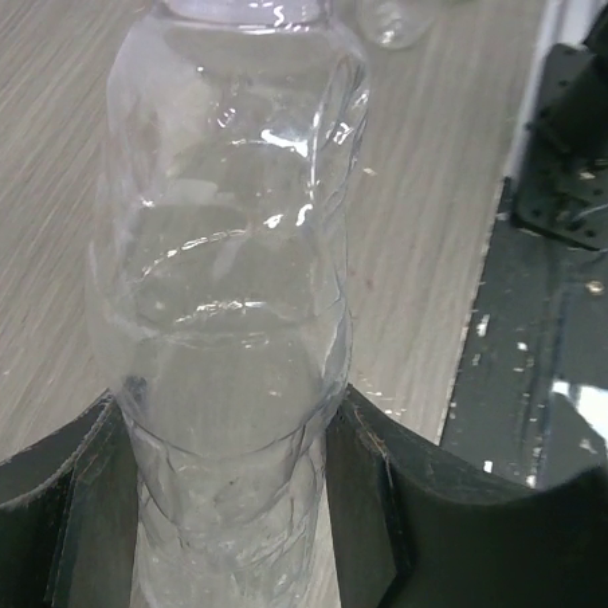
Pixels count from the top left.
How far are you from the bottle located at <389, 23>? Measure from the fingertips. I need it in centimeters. 41.2 cm
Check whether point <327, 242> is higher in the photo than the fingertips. yes
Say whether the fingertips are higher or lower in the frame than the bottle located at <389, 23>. lower
